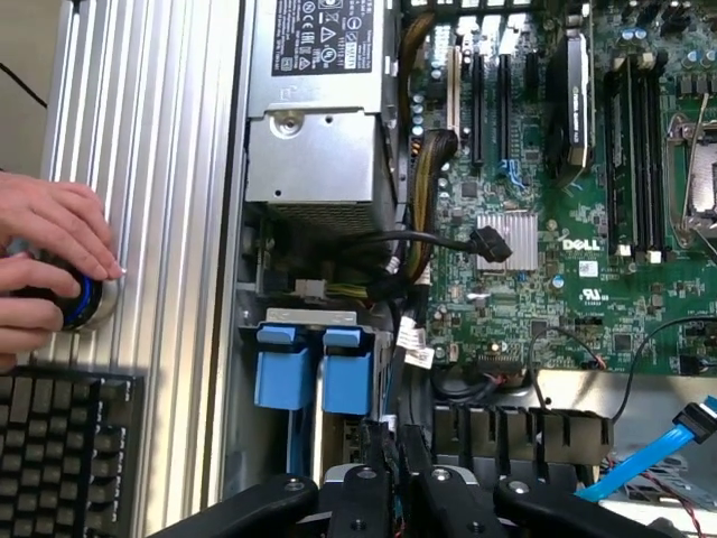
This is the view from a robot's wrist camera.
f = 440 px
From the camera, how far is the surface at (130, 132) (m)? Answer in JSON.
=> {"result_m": 0.423}
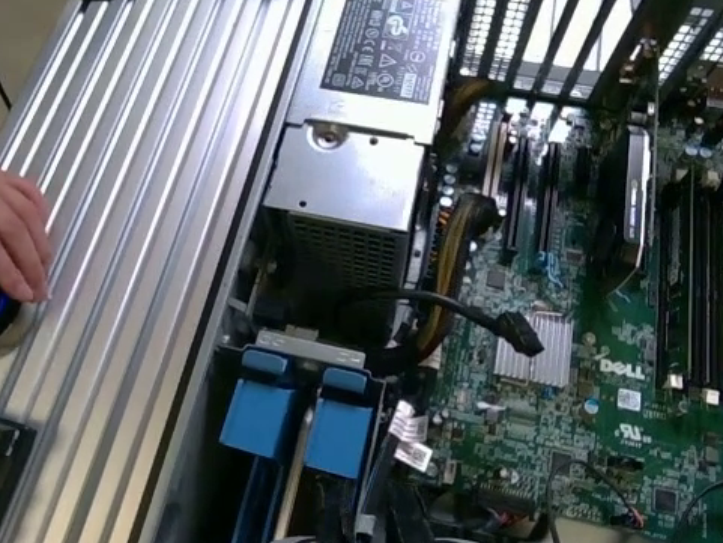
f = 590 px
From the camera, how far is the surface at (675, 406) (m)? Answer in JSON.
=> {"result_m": 0.364}
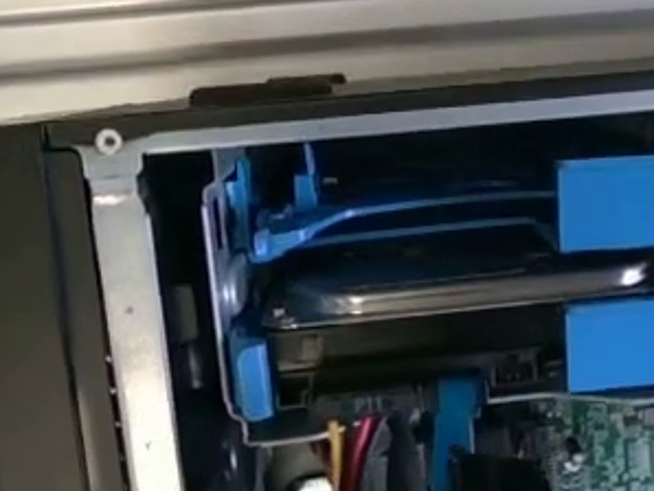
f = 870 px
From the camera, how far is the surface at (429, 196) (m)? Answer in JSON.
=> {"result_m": 0.212}
